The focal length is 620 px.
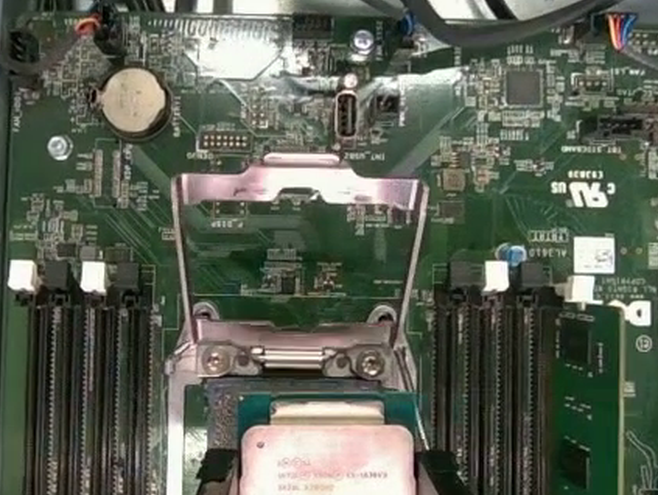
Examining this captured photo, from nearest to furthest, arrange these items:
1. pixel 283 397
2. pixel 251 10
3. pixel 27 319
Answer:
pixel 283 397 < pixel 27 319 < pixel 251 10

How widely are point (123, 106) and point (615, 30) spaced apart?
14.7 cm

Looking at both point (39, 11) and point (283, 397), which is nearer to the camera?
point (283, 397)

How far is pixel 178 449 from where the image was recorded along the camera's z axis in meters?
0.186

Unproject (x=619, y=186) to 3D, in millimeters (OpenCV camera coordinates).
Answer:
(92, -20, 200)

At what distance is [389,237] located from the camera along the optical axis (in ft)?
0.637

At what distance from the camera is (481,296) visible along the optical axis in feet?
0.615

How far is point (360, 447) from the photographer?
155 millimetres

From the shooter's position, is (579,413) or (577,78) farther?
(577,78)

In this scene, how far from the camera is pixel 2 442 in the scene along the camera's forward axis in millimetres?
182

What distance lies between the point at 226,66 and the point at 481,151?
8.5 centimetres

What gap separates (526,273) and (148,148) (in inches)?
4.69

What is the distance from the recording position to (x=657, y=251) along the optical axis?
201mm

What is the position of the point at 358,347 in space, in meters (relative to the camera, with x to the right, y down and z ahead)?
(0.009, 0.030, 0.187)

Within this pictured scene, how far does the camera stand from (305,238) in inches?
7.57

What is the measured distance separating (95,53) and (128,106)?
2.3 cm

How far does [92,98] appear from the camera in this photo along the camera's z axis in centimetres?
18.3
